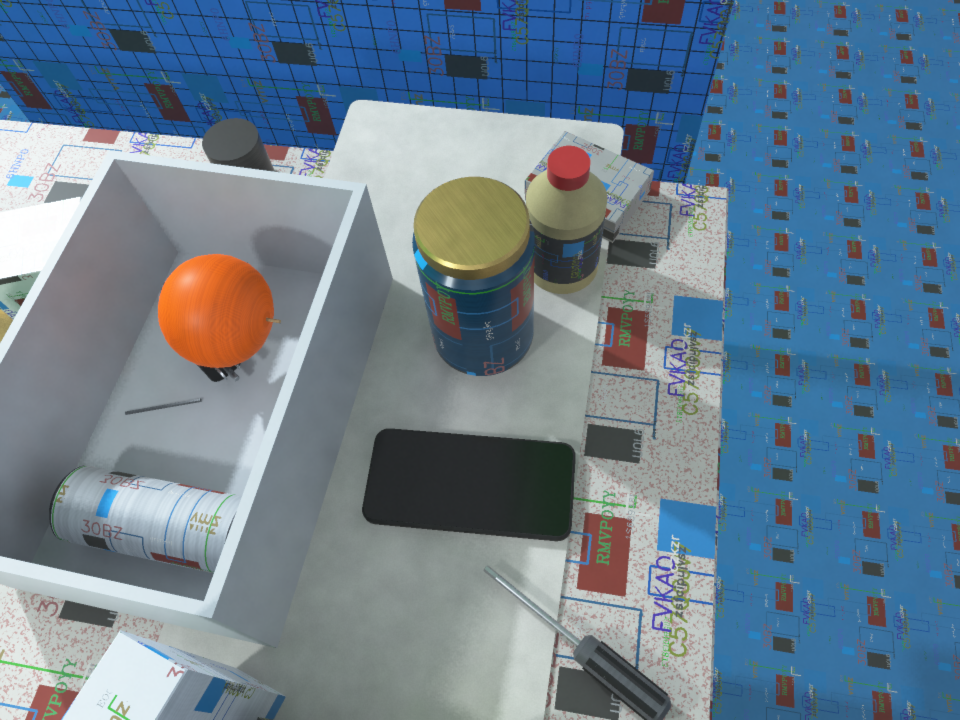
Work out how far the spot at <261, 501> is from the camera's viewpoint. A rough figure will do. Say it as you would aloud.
forty-five centimetres
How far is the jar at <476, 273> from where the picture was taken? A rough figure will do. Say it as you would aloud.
forty-seven centimetres
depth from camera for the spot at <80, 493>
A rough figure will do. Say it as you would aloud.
fifty-one centimetres
